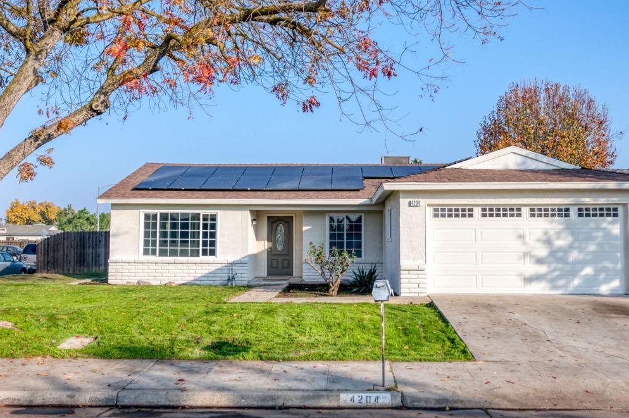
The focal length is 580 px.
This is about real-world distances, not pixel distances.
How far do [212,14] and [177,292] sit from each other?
27.6 feet

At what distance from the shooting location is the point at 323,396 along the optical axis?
20.9 feet

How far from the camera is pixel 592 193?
1349 centimetres

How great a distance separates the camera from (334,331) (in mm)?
9585

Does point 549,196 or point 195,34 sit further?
point 549,196

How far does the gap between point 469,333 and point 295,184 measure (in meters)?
10.9

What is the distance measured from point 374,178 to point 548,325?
10687 mm

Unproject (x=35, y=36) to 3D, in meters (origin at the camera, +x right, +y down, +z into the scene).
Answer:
(-4.88, -3.01, 10.31)

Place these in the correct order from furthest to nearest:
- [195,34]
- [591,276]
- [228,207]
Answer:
[228,207], [591,276], [195,34]

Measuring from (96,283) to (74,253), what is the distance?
7339mm

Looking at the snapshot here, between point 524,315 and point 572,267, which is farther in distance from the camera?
point 572,267

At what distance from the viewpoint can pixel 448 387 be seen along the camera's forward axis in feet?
21.9

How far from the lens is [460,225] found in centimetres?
1384

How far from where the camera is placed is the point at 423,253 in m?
13.6

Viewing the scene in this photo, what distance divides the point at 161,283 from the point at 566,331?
12705mm

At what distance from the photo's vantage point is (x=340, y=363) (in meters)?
7.88

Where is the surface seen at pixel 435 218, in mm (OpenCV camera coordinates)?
(2930, 231, 13915)

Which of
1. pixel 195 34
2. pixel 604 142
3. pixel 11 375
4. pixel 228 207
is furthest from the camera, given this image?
pixel 604 142

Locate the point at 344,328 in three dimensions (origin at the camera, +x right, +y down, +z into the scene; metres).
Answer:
(0.51, 2.02, 9.77)

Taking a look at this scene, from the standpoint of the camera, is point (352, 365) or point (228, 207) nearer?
point (352, 365)

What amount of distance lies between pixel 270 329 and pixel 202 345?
135 centimetres

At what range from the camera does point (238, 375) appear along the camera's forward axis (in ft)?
23.9

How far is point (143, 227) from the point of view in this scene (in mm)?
18826
